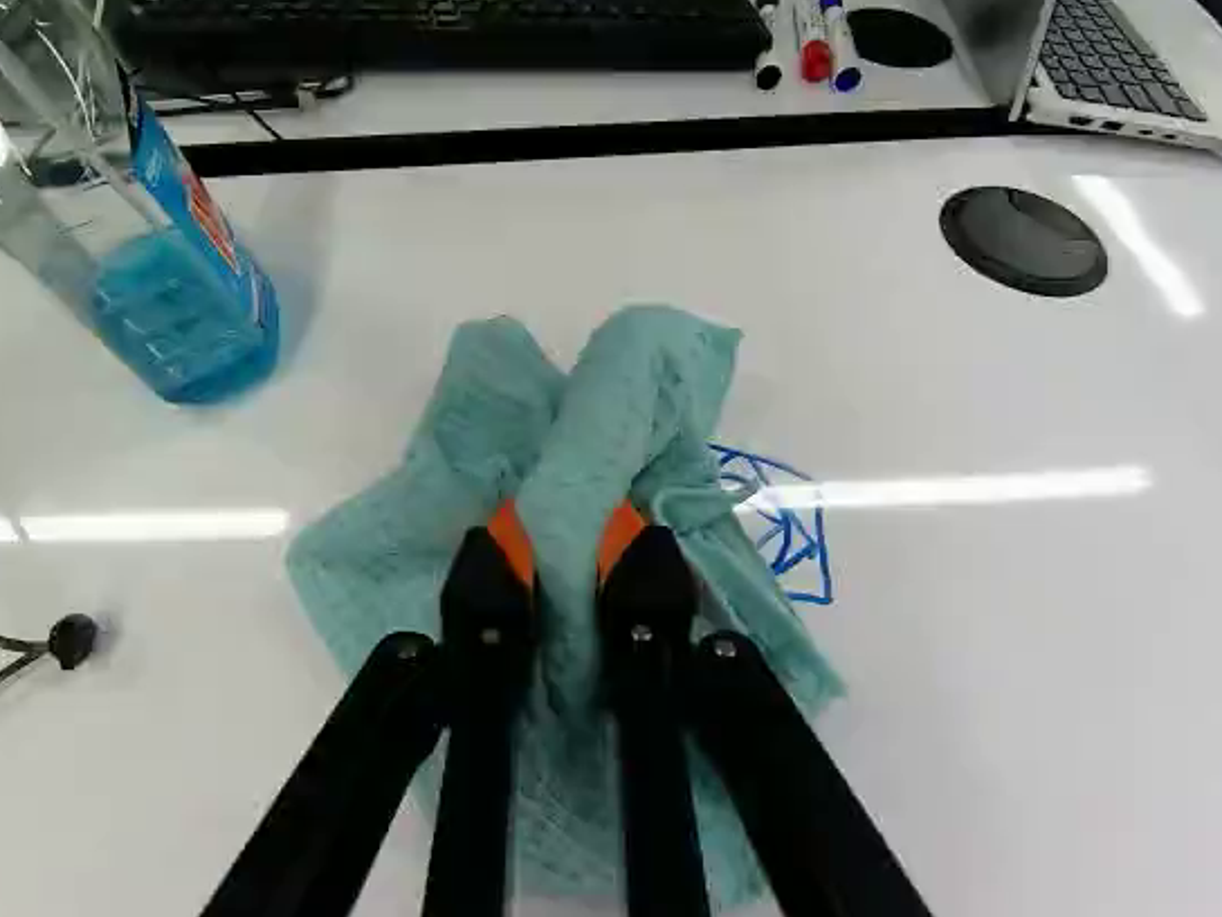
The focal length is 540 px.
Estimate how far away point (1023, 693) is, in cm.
18.5
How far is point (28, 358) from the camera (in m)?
0.259
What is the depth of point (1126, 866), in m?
0.159
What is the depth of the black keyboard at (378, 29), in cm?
36.3
